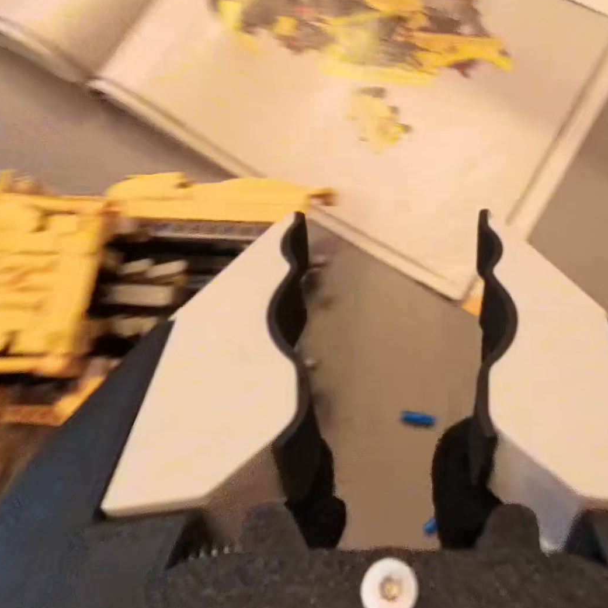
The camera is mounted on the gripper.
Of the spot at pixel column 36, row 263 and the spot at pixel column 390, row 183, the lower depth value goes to the spot at pixel column 36, row 263.
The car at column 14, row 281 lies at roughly 0.219 m from the camera.
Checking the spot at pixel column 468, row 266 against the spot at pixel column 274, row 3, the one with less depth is the spot at pixel column 468, row 266.
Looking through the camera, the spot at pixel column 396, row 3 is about 0.267 m away.
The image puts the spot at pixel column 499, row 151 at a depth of 0.239 m.
